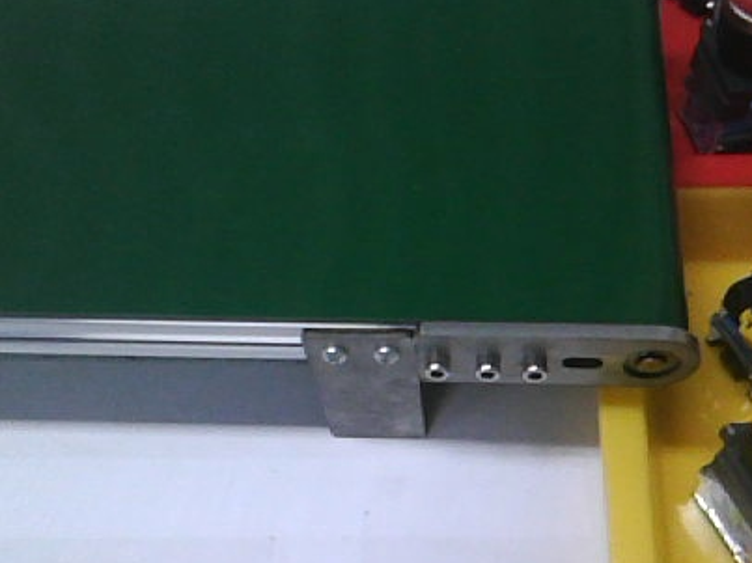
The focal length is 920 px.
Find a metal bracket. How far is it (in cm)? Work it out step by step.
Pixel: (364, 370)
Opposite edges: (318, 383), (418, 383)
Size in the image = 418 - 318 = 100 px
Physical size: about 3.2 cm
Depth = focal length * physical size / size in the image = 920 * 3.2 / 100 = 29.4 cm
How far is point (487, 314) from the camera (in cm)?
26.6
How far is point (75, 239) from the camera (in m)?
0.285
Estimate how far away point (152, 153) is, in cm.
29.8
